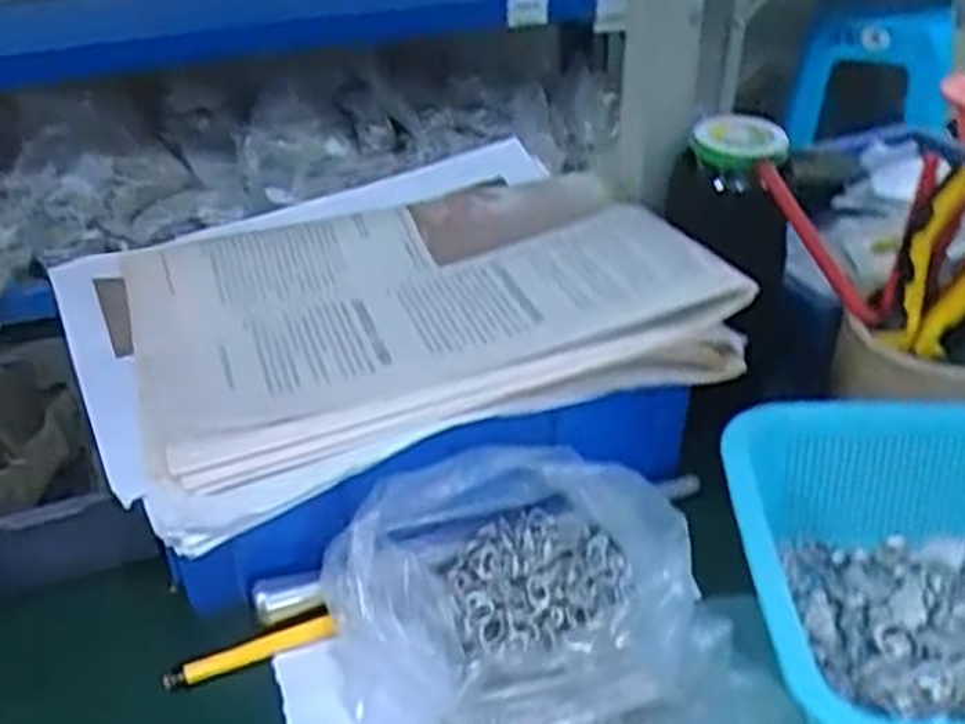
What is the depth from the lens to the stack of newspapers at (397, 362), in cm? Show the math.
Opposite edges: (106, 473), (755, 281)
Actual size across the view: about 36.4 cm
Size in the image = sqrt((755 - 106)^2 + (473 - 281)^2) = 677 px
Focal length: about 1010 px
Depth = focal length * actual size / size in the image = 1010 * 36.4 / 677 = 54.3 cm
